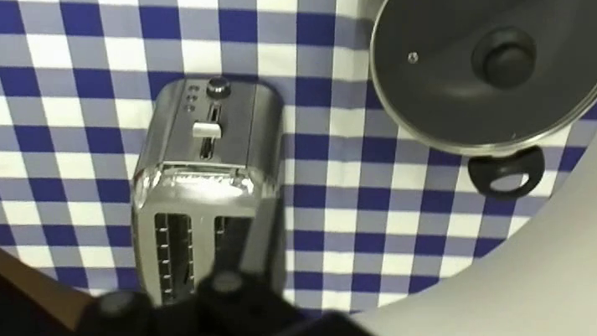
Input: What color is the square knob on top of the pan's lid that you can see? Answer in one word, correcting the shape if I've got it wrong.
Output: Round
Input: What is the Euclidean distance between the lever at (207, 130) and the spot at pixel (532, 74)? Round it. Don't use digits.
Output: Thirty-two centimetres.
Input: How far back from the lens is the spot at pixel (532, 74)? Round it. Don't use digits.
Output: Fifty-eight centimetres.
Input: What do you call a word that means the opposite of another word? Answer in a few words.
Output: An antonym
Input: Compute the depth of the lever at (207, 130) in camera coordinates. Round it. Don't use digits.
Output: Sixty-two centimetres.
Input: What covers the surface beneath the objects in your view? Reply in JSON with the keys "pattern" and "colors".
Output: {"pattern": "checkered", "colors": ["blue", "white"]}
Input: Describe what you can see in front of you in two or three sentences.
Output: I'm looking down at a silver toaster on a blue and white checkered cloth. To the right is a round pan or pot with a dark lid, a black knob and a black side handle, partly out of view. Dark, blurry parts, probably of my gripper, cover some of the bottom of the view.
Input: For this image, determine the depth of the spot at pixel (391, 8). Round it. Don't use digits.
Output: Fifty-five centimetres.
